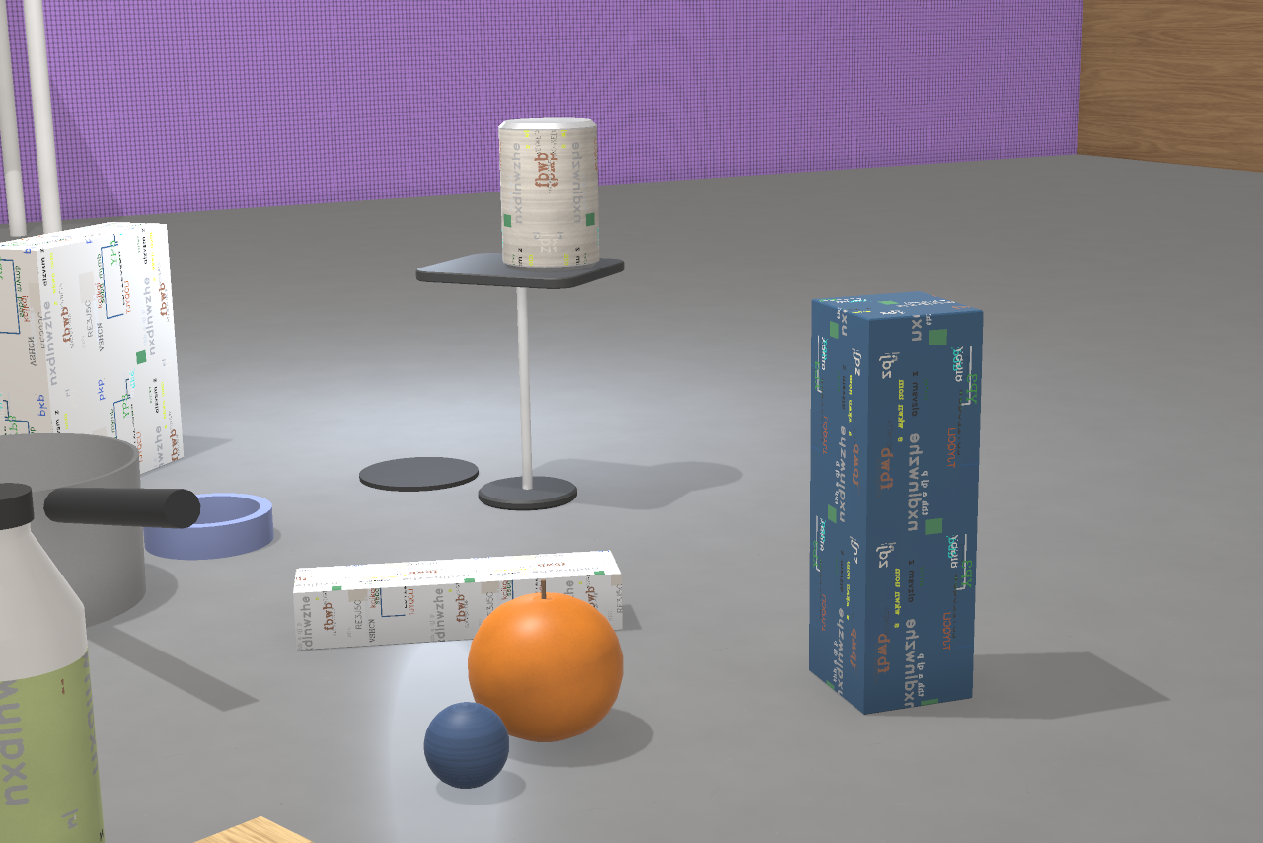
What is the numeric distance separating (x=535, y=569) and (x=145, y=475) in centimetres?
53.0

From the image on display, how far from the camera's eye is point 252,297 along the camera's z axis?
8.054 ft

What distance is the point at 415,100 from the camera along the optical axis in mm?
3675

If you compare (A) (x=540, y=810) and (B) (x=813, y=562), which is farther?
(B) (x=813, y=562)

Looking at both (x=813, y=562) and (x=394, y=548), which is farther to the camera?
(x=394, y=548)

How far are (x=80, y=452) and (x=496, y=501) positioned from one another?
31.7 cm

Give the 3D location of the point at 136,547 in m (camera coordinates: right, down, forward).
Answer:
(-0.326, 0.083, 1.190)

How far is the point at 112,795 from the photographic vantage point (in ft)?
2.964

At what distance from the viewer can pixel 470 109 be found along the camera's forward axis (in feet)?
12.241

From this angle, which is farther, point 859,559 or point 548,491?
point 548,491

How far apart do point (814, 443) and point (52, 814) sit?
17.93 inches

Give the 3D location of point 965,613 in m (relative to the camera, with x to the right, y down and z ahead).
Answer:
(0.184, 0.106, 0.996)

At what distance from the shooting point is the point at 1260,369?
1879mm

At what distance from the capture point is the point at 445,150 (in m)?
3.724

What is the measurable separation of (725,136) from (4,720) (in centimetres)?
337.5

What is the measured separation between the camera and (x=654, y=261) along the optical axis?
107.88 inches

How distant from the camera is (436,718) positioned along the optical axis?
0.897 meters
